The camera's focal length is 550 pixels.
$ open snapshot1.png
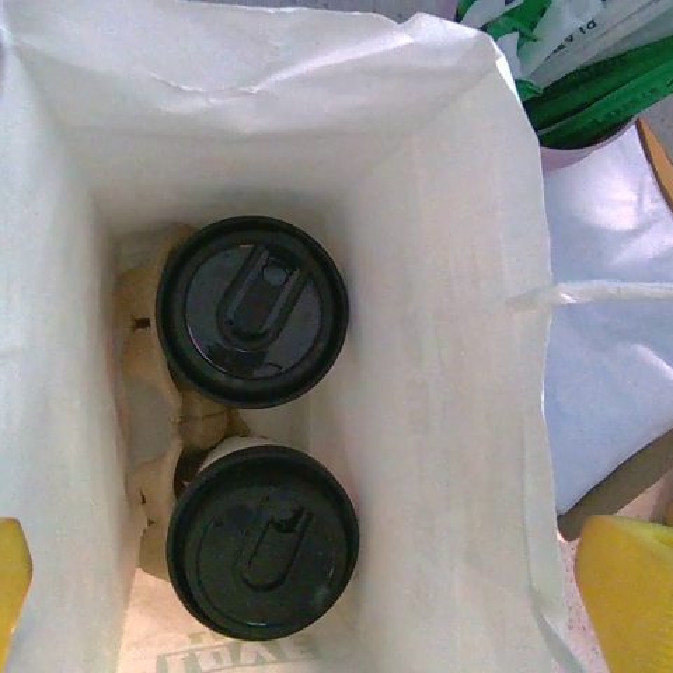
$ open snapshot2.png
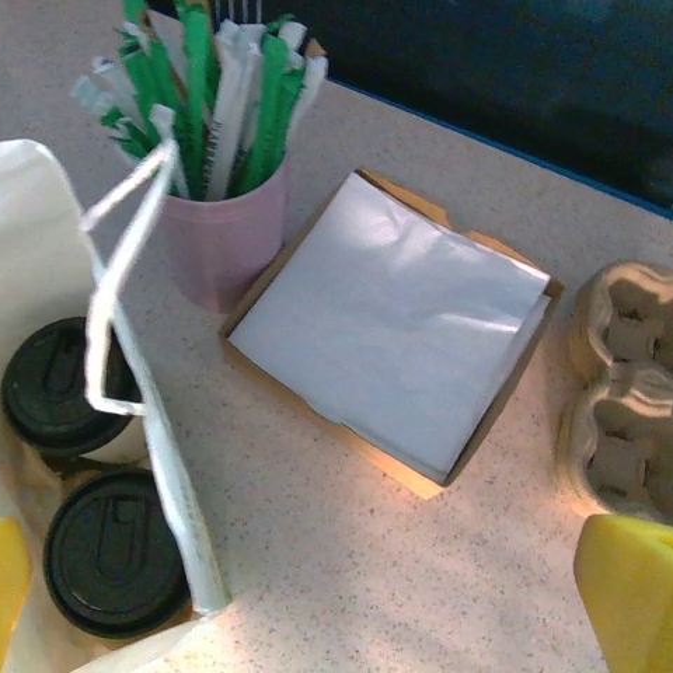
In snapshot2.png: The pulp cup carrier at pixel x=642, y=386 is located forty-one centimetres from the end effector's fingertips.
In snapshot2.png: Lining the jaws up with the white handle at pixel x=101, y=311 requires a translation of five centimetres to the left and two centimetres up.
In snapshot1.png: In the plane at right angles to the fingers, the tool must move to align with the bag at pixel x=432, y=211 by four centimetres to the right and three centimetres up.
